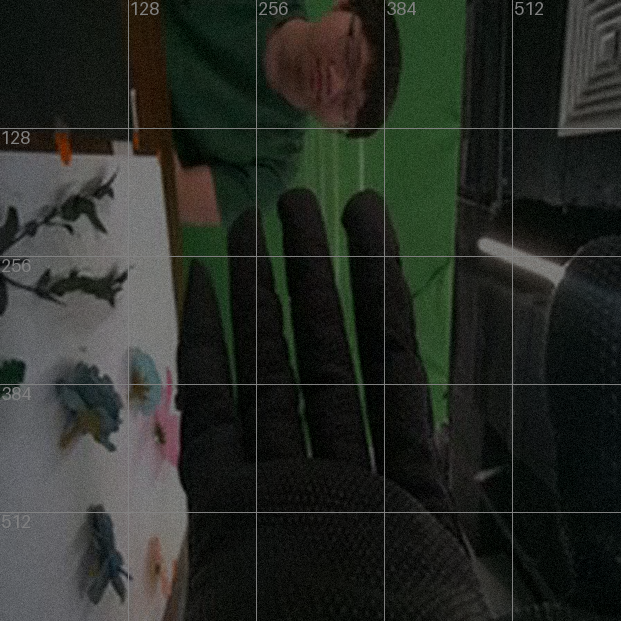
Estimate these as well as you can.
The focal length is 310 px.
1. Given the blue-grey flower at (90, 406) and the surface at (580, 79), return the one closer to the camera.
the blue-grey flower at (90, 406)
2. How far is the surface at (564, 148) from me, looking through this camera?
201 cm
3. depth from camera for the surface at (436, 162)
155 cm
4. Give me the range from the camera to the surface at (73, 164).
25 cm
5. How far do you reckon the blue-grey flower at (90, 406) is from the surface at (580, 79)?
247 cm
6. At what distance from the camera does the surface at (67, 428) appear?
22 cm
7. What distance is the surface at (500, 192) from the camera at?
253 cm
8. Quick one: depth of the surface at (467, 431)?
305 cm
